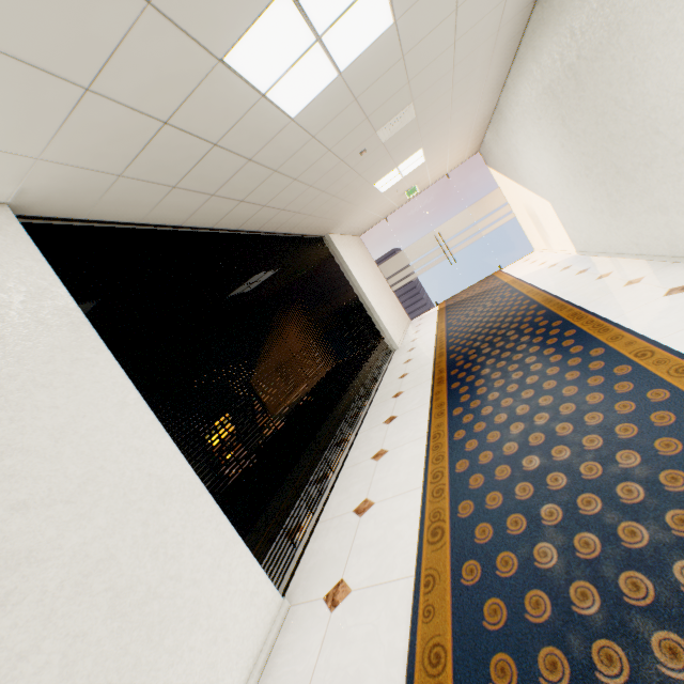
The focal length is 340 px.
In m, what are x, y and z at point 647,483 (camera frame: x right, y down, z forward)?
(1.43, 0.66, 1.60)

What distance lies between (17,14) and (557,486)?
3158 mm

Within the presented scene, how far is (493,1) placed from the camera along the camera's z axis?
9.75 feet

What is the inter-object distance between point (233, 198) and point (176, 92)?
157 centimetres

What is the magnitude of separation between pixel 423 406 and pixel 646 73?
342 cm

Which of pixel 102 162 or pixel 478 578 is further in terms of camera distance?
pixel 102 162

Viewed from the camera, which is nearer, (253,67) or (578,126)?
(253,67)

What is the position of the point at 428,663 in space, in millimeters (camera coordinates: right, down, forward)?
(362, 1351, 1438)

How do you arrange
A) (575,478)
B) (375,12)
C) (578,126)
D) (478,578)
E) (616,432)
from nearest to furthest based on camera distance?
(478,578) → (575,478) → (616,432) → (375,12) → (578,126)

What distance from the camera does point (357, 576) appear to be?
83.8 inches

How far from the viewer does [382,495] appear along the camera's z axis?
2787 millimetres

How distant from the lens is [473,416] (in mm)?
3072

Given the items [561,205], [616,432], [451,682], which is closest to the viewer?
[451,682]

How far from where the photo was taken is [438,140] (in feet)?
19.3

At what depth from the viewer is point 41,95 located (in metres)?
1.56

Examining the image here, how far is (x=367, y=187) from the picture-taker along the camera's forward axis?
19.7 feet

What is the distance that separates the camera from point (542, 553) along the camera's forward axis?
1585 mm

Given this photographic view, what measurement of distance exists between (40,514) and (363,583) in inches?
66.8

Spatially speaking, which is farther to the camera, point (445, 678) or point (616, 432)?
point (616, 432)

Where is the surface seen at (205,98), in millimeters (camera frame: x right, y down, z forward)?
(-846, -1509, 2123)

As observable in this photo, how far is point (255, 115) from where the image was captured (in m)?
2.54

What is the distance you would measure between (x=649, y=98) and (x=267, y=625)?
15.6ft

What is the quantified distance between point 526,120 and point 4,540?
6.96 meters
